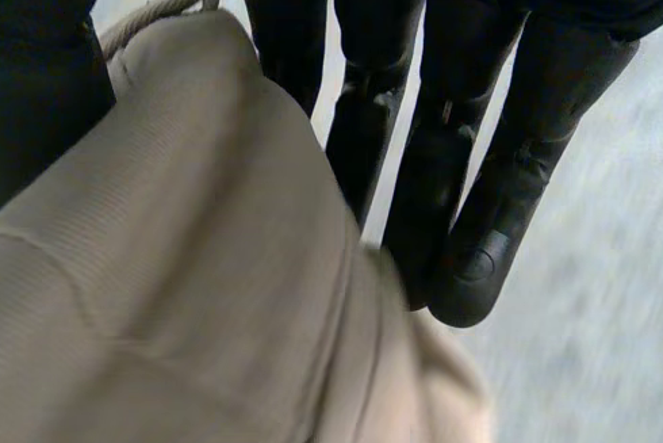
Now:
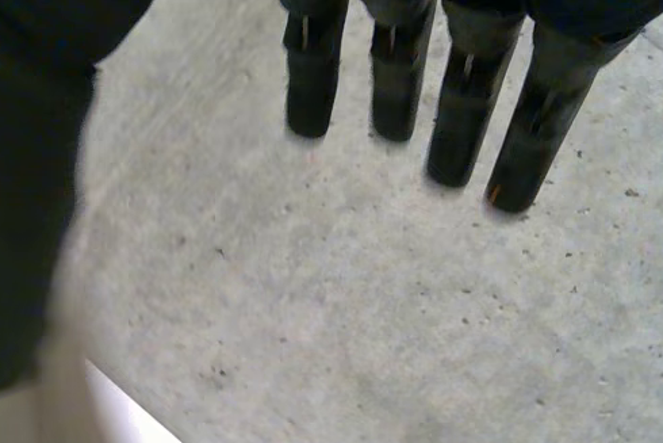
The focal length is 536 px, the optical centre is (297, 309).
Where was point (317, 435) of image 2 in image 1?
out of view
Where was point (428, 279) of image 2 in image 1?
out of view
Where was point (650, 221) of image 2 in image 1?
out of view
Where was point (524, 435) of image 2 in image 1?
out of view
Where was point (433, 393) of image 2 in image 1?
out of view
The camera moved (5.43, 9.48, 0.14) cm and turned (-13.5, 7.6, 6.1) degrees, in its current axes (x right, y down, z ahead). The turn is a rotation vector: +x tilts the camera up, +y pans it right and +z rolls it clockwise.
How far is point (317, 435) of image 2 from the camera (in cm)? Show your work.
In image 1: out of view, so can't triangulate
Estimated depth: about 50.7 cm
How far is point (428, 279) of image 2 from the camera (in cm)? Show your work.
In image 1: out of view, so can't triangulate
Estimated depth: about 49.6 cm
